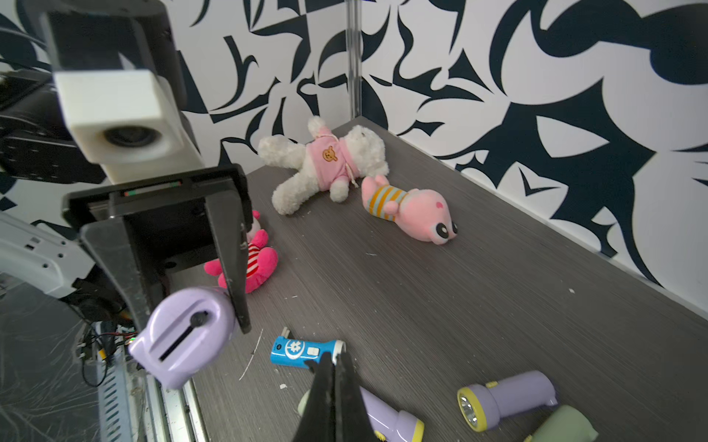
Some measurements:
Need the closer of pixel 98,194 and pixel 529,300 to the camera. pixel 98,194
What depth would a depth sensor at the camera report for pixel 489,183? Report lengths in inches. 24.0
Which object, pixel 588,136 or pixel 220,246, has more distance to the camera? pixel 588,136
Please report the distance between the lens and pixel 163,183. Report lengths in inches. 6.3
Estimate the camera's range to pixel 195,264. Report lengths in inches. 7.5
